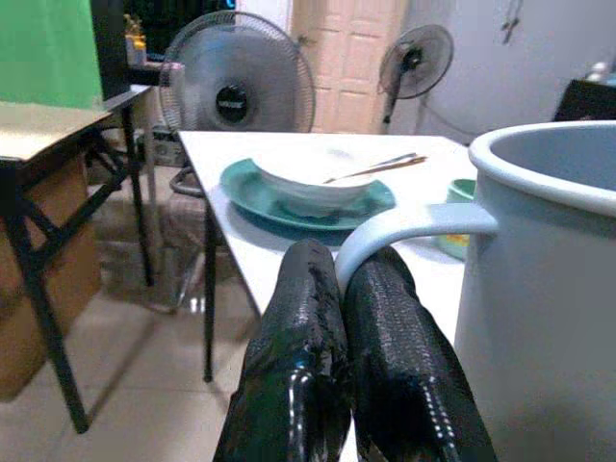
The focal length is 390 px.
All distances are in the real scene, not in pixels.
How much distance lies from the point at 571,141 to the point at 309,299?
0.11m

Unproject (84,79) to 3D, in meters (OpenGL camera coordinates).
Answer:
(-0.455, 0.303, -0.793)

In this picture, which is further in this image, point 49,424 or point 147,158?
point 147,158

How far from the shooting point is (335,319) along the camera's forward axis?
0.217ft

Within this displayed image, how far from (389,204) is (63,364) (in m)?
0.73

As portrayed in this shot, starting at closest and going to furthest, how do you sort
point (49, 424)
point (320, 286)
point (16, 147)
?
point (320, 286) < point (16, 147) < point (49, 424)

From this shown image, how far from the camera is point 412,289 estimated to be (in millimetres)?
79

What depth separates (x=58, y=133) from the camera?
0.66 meters

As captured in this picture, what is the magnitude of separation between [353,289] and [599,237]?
48 millimetres

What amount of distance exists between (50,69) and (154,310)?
701 millimetres

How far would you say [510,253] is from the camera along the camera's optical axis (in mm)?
90

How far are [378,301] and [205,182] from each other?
19.36 inches

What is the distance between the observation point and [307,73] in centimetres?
97.5

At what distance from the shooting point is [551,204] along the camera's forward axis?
0.08m

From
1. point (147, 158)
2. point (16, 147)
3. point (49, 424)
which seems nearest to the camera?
point (16, 147)

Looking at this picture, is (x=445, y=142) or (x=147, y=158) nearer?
(x=445, y=142)

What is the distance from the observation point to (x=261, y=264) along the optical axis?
37.9 centimetres

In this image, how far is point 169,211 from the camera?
3.336 ft

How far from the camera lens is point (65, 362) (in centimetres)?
79.2

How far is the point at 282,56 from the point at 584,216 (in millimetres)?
994

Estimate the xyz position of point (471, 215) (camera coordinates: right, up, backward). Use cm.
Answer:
(3.9, 0.3, -9.3)

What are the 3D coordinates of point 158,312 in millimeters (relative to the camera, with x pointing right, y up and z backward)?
(-452, -256, -1182)

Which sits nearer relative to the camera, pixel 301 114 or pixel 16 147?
pixel 16 147
